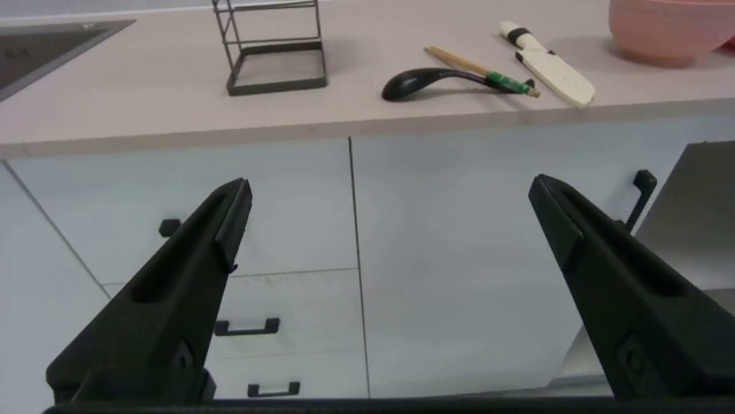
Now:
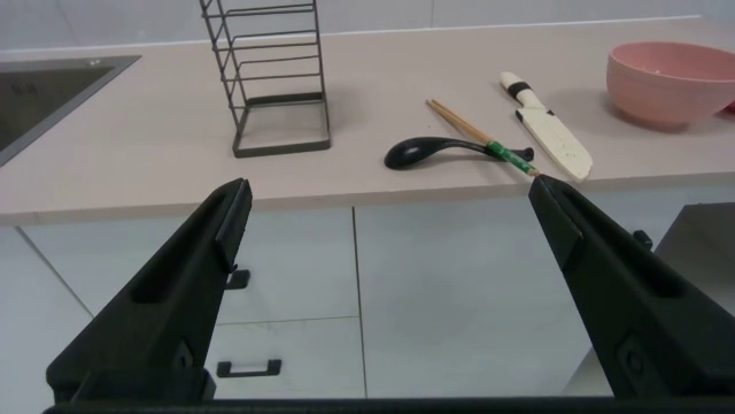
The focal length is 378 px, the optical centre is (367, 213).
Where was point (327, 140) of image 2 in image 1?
[323, 79]
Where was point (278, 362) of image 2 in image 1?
[276, 321]
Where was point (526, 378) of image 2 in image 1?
[529, 340]
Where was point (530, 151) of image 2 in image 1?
[530, 82]
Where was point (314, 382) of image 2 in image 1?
[313, 343]
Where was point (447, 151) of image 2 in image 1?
[445, 84]
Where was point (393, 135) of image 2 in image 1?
[390, 73]
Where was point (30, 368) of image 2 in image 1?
[27, 327]
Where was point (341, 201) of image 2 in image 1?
[336, 131]
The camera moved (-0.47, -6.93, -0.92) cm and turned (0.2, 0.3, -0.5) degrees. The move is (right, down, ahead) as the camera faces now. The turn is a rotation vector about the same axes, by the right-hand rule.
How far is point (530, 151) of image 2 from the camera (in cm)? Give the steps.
Match in image 1: (530, 82)
Lens distortion: small
Without the rotation = (530, 82) rotated by (-0.2, -0.3, 0.5) degrees = (529, 85)
Disparity in y = 85 − 151 = -66 px
Pixels from centre = 85 − 213 = -128 px
Depth = (focal length × move down − pixels from centre × move ahead) ÷ disparity = (378 × (-6.93) − (-128) × (-0.92)) ÷ (-66) = (-2619.54 − 117.76) ÷ (-66) = -2737.3 ÷ (-66) = 41.5 cm
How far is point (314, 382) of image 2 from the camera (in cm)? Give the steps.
Match in image 1: (313, 343)
Lens distortion: small
Without the rotation = (313, 343) rotated by (-0.2, -0.3, 0.5) degrees = (310, 344)
Disparity in y = 344 − 382 = -38 px
Pixels from centre = 344 − 213 = 131 px
Depth = (focal length × move down − pixels from centre × move ahead) ÷ disparity = (378 × (-6.93) − 131 × (-0.92)) ÷ (-38) = (-2619.54 − (-120.52)) ÷ (-38) = -2499.02 ÷ (-38) = 65.8 cm
